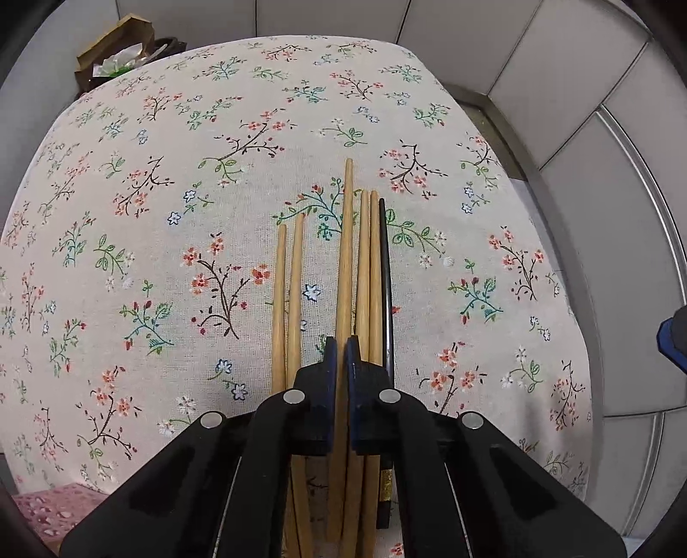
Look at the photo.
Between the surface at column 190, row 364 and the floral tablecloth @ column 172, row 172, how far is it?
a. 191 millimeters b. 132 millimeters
b.
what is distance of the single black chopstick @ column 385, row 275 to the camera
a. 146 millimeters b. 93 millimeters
a.
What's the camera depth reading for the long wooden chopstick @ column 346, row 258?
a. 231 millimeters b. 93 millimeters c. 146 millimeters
c.
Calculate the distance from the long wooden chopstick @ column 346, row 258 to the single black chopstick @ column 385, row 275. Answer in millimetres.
24 millimeters
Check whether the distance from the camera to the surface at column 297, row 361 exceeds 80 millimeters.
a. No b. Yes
b.
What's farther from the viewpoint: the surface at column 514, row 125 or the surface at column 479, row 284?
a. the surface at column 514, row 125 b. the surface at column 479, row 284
a.
